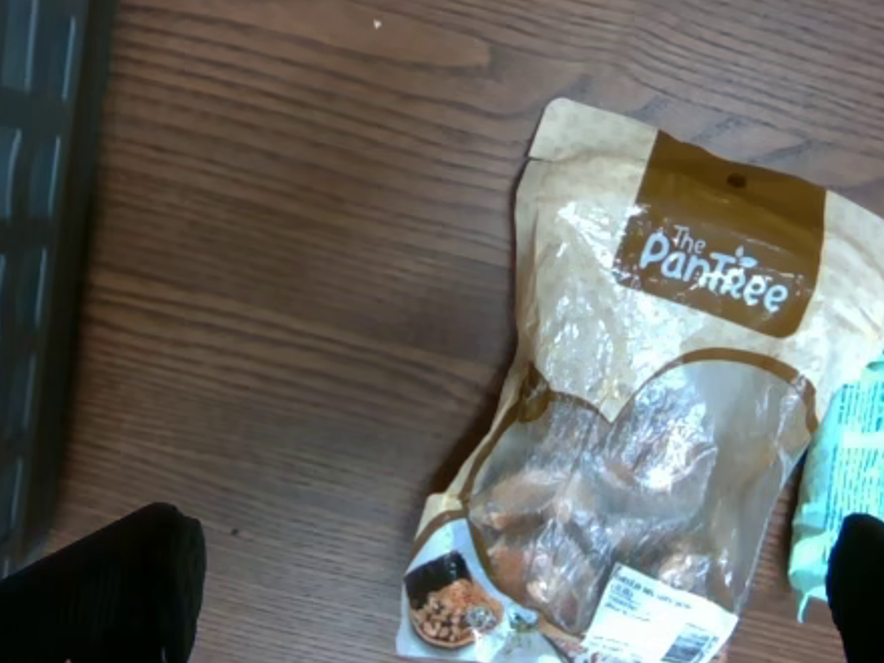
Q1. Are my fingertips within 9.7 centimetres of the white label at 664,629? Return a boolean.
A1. False

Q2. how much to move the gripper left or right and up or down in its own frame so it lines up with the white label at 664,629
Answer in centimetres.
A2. 6.0 centimetres right, 14.6 centimetres down

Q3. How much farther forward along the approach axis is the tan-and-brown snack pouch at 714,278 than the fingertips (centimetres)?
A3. 14.4 centimetres

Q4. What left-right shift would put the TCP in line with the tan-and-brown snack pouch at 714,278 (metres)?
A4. 0.074 metres right

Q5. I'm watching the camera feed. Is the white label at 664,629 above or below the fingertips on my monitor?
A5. Below

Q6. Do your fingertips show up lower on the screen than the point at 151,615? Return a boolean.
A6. False

